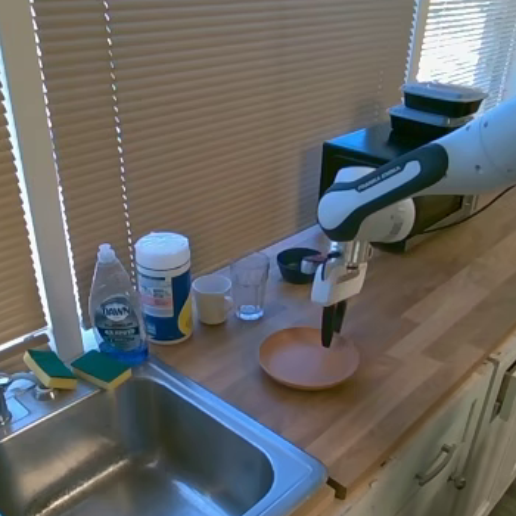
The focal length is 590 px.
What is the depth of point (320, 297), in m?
1.086
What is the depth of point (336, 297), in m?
1.121
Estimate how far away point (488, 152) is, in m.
0.808
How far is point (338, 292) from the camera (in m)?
1.123
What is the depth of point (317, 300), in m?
1.090
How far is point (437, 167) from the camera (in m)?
0.843
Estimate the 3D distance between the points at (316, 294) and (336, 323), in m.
0.143
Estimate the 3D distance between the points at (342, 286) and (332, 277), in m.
0.068
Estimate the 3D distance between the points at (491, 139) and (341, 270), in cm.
37.6
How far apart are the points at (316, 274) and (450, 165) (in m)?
0.321
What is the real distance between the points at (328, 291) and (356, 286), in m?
0.151
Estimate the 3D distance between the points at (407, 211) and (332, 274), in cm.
16.8
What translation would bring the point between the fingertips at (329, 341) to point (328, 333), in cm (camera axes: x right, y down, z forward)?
-0.9, -1.6, -3.3
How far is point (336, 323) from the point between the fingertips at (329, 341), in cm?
3.9
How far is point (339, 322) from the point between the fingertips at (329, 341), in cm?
4.4
